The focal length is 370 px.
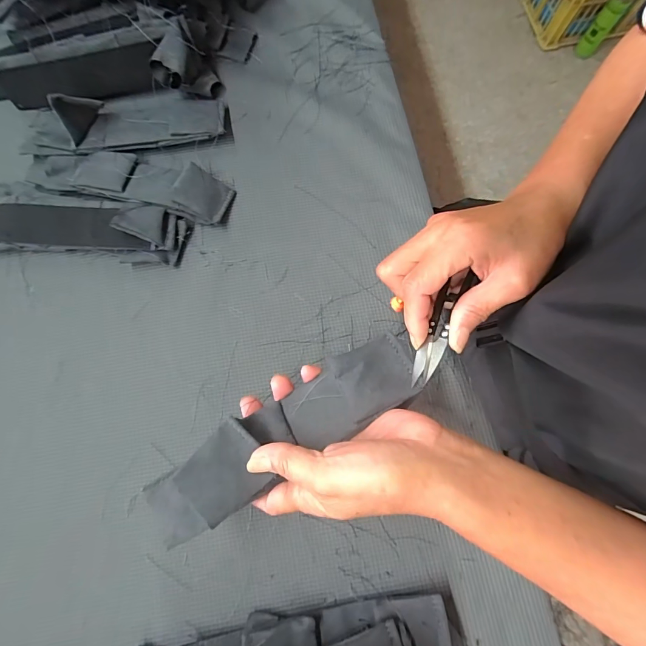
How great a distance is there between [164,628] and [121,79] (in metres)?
0.505

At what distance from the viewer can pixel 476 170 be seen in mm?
1288

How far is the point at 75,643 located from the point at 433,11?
1970mm

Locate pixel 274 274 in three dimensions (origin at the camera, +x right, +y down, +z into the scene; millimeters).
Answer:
(-47, -47, 355)

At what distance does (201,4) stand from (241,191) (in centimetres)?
21.7

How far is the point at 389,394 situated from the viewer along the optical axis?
0.747 ft

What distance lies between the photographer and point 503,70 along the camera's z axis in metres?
1.370

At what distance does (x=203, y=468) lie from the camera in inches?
8.61

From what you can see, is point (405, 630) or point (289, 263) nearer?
point (405, 630)

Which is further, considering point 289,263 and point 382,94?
point 382,94

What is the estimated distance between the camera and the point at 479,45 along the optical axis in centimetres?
140.1

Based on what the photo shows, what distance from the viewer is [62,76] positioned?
1.232ft

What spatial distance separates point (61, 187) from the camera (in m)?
0.360

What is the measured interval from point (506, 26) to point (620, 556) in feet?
6.054

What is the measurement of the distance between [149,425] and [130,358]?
0.206ft

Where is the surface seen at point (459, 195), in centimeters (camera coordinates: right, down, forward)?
(47.6, -44.6, 129.3)

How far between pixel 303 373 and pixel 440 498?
11.0 cm

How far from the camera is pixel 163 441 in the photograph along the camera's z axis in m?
0.319

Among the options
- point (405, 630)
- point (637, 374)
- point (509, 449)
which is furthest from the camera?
point (509, 449)

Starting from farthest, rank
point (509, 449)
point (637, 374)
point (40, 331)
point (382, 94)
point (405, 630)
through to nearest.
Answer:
point (382, 94)
point (40, 331)
point (509, 449)
point (405, 630)
point (637, 374)

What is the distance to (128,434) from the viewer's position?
0.321m

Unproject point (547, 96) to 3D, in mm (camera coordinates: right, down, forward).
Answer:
(815, -824, 1344)

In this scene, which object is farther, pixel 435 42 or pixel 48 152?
pixel 435 42
